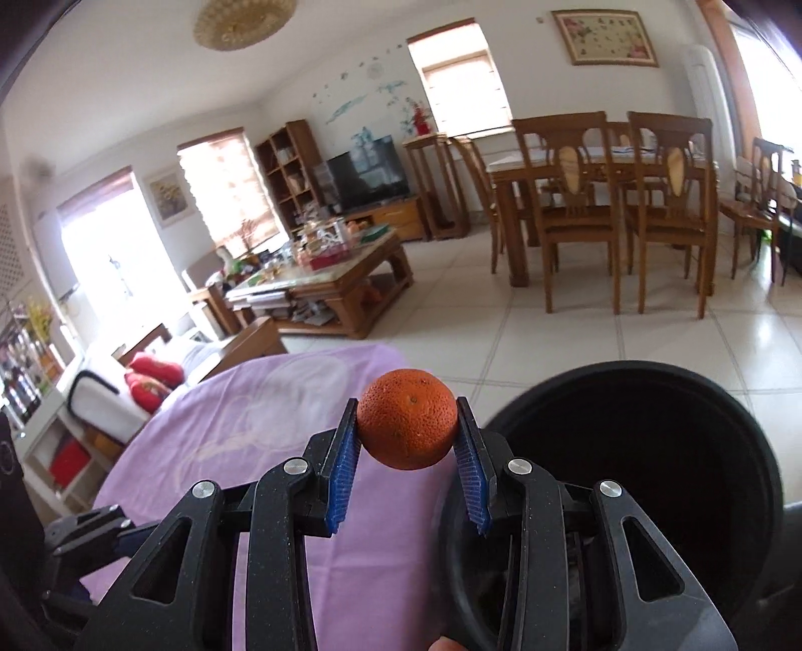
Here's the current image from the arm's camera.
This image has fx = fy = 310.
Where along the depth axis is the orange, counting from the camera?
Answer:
Close to 103mm.
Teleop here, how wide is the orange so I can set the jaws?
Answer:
36mm
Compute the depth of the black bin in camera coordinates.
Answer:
The black bin sits about 210mm away.
